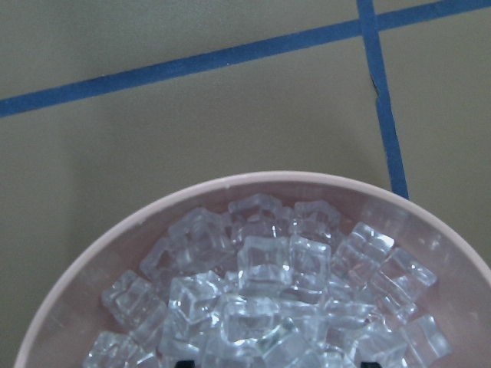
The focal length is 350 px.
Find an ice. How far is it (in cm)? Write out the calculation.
Location: (263, 260)
Opposite edges: (265, 238), (265, 294)
Size in pixels = 294 - 238 = 56 px
Real size ~ 2.7 cm
Depth = focal length * real size / size in pixels = 350 * 2.7 / 56 = 16.9 cm
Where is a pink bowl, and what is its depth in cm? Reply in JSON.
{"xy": [69, 320], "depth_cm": 14.4}
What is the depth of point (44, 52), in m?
0.208
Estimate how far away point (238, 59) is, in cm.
21.4
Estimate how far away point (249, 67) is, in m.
0.215
